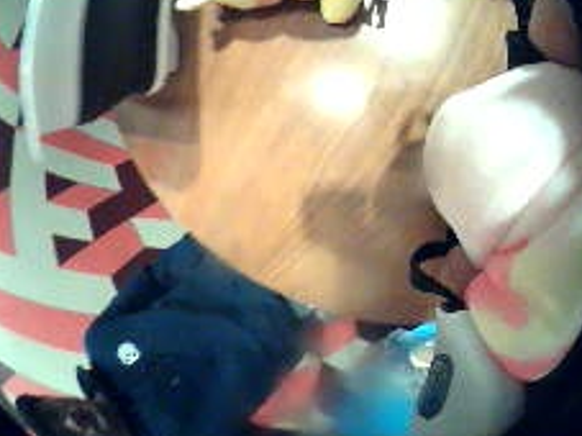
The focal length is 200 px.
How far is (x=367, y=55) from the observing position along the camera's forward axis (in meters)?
0.077

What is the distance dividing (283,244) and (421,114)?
0.432 ft

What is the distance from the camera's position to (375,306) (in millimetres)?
158

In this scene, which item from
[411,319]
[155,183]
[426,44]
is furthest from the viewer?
[155,183]

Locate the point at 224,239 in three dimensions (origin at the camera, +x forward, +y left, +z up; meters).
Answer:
(0.194, 0.066, -0.023)

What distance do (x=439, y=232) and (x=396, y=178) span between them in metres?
0.046

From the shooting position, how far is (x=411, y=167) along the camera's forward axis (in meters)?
0.098

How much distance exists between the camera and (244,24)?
0.088m

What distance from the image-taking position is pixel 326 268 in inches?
6.17

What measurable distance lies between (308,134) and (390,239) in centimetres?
8.5

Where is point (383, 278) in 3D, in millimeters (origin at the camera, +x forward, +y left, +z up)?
(141, -67, -46)

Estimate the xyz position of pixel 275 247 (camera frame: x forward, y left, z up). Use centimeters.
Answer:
(16.8, 1.2, -2.5)

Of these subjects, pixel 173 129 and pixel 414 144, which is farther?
pixel 173 129

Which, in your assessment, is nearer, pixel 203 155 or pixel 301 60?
pixel 301 60

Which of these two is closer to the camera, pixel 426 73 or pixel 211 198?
pixel 426 73

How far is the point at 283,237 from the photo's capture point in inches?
6.27

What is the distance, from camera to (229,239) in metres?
0.190

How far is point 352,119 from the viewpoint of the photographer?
0.098 metres

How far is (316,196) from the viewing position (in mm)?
130

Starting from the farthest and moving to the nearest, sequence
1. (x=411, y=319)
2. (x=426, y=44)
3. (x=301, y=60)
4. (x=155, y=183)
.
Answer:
(x=155, y=183), (x=411, y=319), (x=301, y=60), (x=426, y=44)

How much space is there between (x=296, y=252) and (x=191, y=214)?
0.121m

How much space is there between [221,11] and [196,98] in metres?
0.073

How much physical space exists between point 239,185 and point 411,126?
12.5cm
